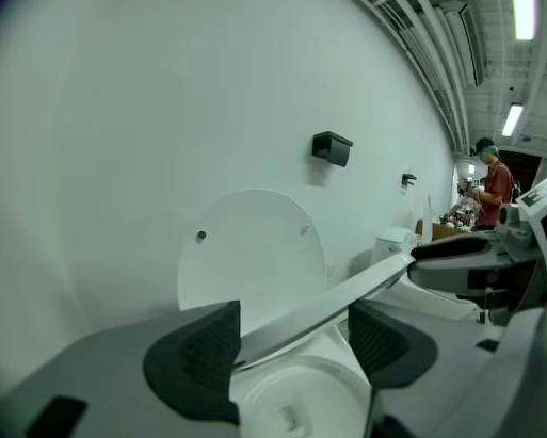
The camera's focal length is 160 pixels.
**How much distance separates the camera from the seat at (318, 310)? [cm] Digits only.**
7.9

